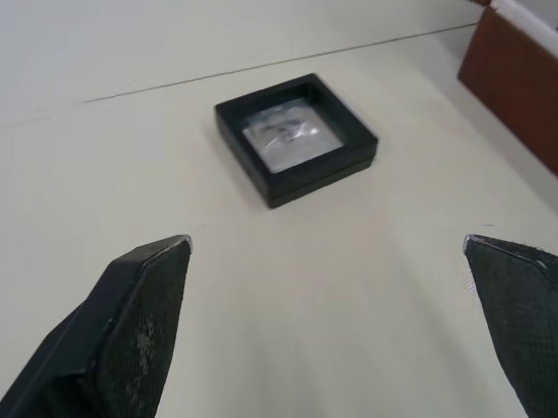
Report the depth value at point (x=267, y=265). Answer: 19.6 cm
Under 10 cm from the camera, point (x=525, y=36)? Answer: No
Point (x=449, y=133) closer than point (x=362, y=344)? Answer: No
what's the gap in depth from point (x=346, y=349) to point (x=486, y=10) Answer: 6.7 cm
